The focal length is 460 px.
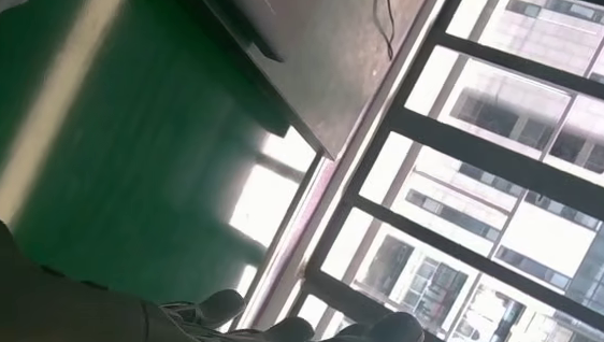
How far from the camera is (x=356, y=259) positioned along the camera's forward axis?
2.45 meters

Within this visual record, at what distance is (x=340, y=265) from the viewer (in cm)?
245.8

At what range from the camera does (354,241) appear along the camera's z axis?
2.46m

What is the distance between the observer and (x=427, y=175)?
2436mm

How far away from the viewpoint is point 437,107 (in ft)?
8.19

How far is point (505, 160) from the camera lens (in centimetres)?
235.2

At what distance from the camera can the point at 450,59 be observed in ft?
8.29
